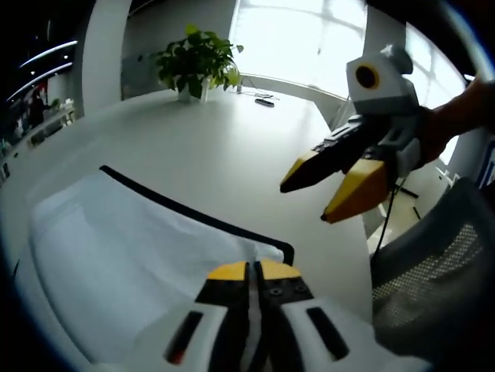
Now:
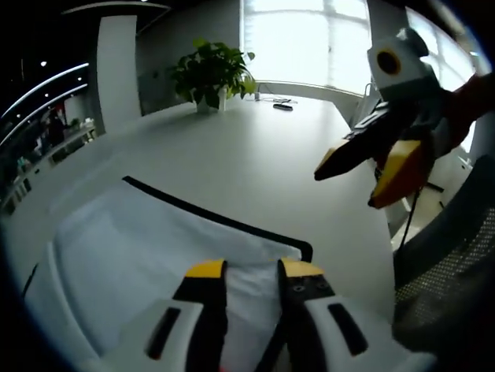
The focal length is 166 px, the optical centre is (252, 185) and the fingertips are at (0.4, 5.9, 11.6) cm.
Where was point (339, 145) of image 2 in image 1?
[308, 157]
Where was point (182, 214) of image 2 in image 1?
[159, 209]
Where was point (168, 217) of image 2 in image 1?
[143, 211]
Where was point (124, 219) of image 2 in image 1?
[102, 212]
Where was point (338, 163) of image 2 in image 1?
[306, 176]
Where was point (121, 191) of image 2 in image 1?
[98, 182]
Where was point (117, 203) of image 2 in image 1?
[94, 194]
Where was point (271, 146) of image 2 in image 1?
[249, 143]
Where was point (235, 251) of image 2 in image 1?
[213, 249]
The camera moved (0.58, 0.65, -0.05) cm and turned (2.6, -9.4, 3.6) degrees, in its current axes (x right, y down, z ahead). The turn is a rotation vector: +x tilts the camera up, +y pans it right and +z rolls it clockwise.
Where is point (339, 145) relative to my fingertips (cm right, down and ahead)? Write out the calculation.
Same point in image 1: (308, 157)
Lens distortion: too large to triangulate
Depth by eye ≈ 12.7 cm
Right of the camera ≈ 7.6 cm
Down from the camera ≈ -3.4 cm
Offset = (right, down, depth) - fingertips = (7.6, -3.4, 12.7) - (0.4, 5.9, 11.6) = (7.2, -9.3, 1.1) cm
If I closed now, would that point be between the fingertips? no
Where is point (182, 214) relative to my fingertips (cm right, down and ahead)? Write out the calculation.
Same point in image 1: (159, 209)
Lens distortion: too large to triangulate
Depth by eye ≈ 16.5 cm
Right of the camera ≈ -7.4 cm
Down from the camera ≈ 3.2 cm
Offset = (right, down, depth) - fingertips = (-7.4, 3.2, 16.5) - (0.4, 5.9, 11.6) = (-7.8, -2.7, 4.9) cm
If I closed now, would that point be between the fingertips? no
